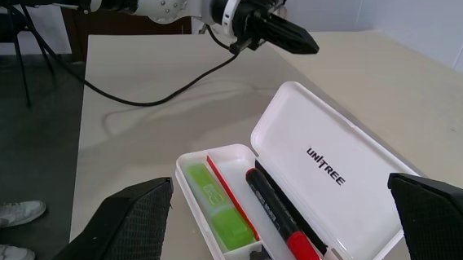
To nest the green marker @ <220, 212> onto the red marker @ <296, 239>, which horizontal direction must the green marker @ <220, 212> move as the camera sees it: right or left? right
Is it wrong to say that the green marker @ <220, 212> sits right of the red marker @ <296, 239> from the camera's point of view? yes
